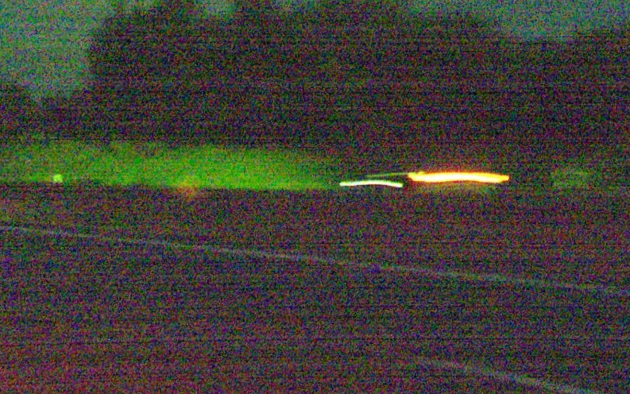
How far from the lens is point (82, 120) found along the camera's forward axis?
259 feet

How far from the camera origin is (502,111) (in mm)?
40970

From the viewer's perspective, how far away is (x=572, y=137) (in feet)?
128

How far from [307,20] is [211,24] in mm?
12638

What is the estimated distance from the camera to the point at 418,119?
151 feet

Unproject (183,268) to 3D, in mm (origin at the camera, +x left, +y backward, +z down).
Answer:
(1894, -12187, 1020)

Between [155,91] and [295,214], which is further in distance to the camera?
[155,91]

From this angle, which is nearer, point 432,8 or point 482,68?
point 482,68

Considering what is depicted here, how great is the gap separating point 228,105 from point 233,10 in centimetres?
716

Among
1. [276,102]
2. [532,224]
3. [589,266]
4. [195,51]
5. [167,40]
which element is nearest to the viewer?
[589,266]

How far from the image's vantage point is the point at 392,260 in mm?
12129

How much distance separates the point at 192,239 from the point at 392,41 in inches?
1274

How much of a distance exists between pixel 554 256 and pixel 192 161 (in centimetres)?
5564

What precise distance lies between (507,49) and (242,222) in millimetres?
31860

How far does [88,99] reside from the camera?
80.0 m

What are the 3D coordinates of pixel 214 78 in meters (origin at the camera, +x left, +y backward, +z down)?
(7.06, -58.64, -8.38)

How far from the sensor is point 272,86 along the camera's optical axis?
51.8m

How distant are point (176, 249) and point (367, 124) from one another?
37522 millimetres

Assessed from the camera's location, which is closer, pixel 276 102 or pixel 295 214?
pixel 295 214

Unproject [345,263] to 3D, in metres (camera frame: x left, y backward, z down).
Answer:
(-0.47, -11.94, 0.96)

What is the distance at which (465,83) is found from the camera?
1812 inches

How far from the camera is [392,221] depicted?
13.1m

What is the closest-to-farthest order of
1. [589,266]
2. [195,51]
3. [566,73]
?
[589,266], [566,73], [195,51]
